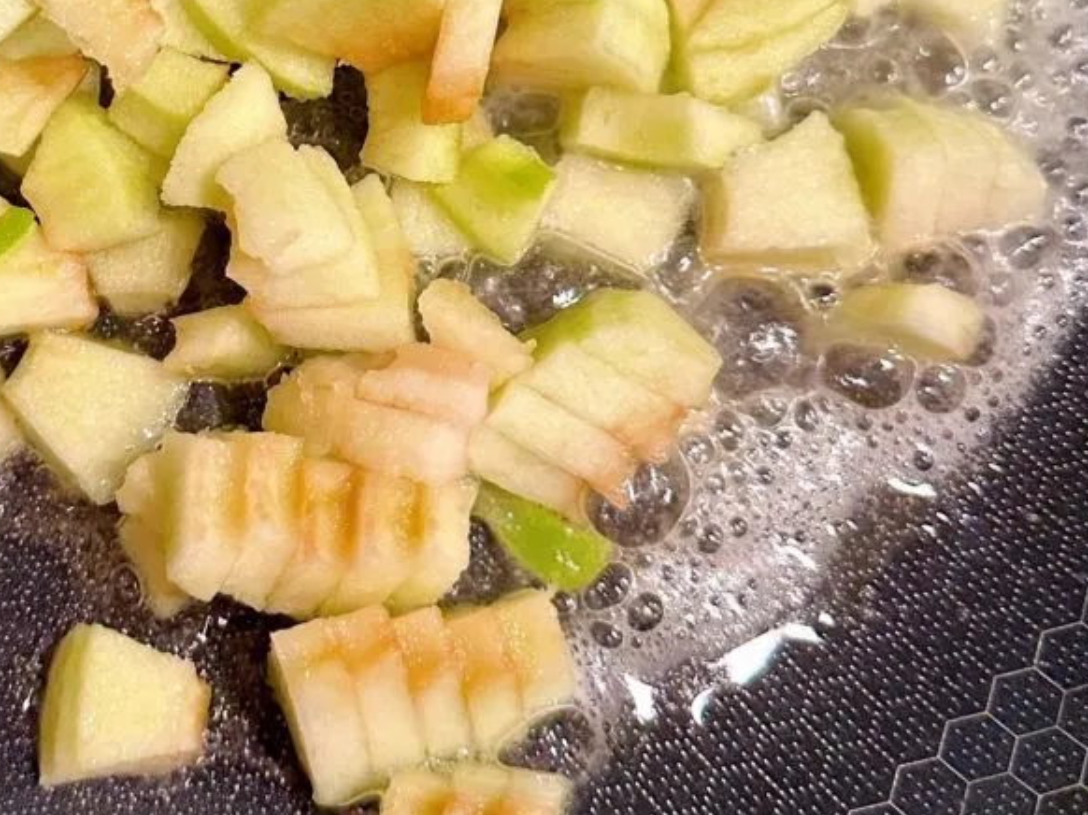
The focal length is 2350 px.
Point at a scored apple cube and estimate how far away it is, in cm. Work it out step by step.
Pixel: (294, 526)
Edges: (118, 494), (466, 556)
Size in the image = √((466 - 118)² + (556 - 494)²) = 353 px
Actual size ≈ 4.4 cm
Distance = focal length · actual size / size in the image = 2350 · 4.4 / 353 = 29.3 cm
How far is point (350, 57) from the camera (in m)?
0.314
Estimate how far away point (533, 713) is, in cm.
29.8
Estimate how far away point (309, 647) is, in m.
0.293
